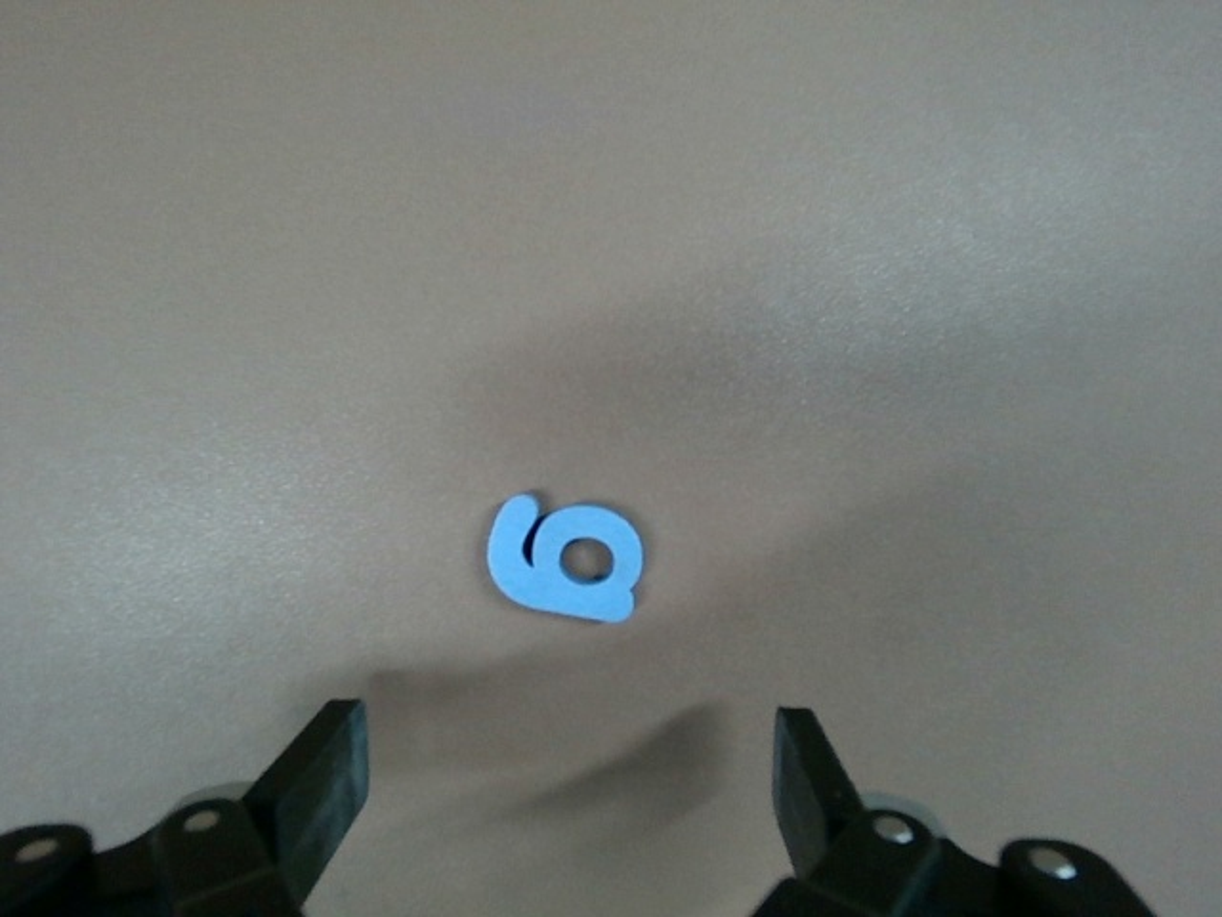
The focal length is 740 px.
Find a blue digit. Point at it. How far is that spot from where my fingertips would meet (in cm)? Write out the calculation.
Where the fingertips would meet: pixel (570, 746), depth ~ 16.4 cm
Blue digit: pixel (527, 572), depth ~ 15.9 cm
Forward = object depth - fingertip depth = 15.9 - 16.4 = -0.5 cm
Right of the fingertips ~ -0.9 cm
Down from the fingertips ~ -4.0 cm
Straight-line distance = sqrt(forward**2 + right**2 + down**2) = sqrt((-0.5)**2 + (-0.9)**2 + (-4.0)**2) = 4.1 cm
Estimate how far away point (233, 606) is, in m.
0.16
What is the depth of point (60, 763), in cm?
15.8
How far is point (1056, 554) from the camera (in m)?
0.18
